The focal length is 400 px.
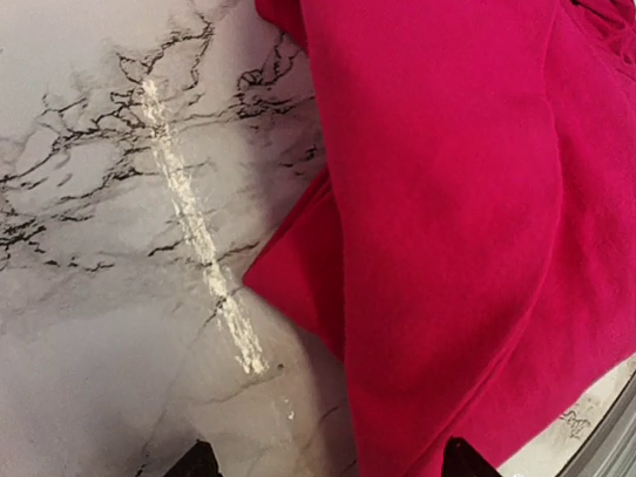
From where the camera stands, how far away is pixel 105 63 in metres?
0.095

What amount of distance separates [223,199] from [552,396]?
0.354 feet

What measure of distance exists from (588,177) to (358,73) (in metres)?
0.073

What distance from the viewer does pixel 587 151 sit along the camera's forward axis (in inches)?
3.72

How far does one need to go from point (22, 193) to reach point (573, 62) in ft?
0.544

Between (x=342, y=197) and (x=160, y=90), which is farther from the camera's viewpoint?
(x=160, y=90)

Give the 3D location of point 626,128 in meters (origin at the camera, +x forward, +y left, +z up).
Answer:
(0.095, -0.096, 0.036)

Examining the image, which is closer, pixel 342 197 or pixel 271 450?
pixel 342 197

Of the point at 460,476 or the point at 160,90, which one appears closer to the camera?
the point at 460,476

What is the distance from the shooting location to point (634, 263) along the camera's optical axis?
88 mm

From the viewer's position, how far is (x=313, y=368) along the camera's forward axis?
0.109m

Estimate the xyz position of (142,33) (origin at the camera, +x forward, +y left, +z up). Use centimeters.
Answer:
(10.0, 5.2, 6.1)

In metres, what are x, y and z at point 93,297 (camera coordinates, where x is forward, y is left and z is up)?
(0.089, 0.057, -0.014)

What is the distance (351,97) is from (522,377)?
0.083 m

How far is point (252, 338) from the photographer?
0.103 m

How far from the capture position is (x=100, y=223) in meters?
0.091

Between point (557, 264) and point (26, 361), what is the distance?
143 mm

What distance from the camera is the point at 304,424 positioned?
106 mm

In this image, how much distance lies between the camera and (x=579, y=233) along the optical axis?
9.4 centimetres

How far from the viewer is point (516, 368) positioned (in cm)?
9.2

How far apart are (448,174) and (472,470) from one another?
63mm
